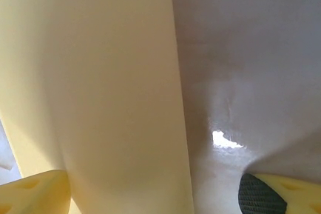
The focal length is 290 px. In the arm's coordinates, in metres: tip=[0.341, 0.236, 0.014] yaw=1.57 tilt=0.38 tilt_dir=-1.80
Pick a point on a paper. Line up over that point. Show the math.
Paper: at (72, 41)
Spot straight below the gripper: (165, 177)
Offset right in the picture ~ -0.031 m
Offset up in the picture ~ 0.044 m
Picture right, in the arm's axes = (cos(yaw), sin(yaw)) = (cos(1.57), sin(1.57)) = (0.001, 1.000)
Picture up, in the arm's axes = (-sin(yaw), cos(yaw)) = (-1.000, 0.001)
Move = offset right * picture right + offset up * picture up = -0.031 * (0.001, 1.000) + 0.044 * (-1.000, 0.001) = (-0.044, -0.031) m
New position = tip + move = (0.341, 0.236) + (-0.044, -0.031) = (0.297, 0.205) m
Distance to move = sqrt((-0.044)**2 + (-0.031)**2) = 0.054 m
Lined up before the move (within 0.02 m)? 0.054 >= 0.02, so no
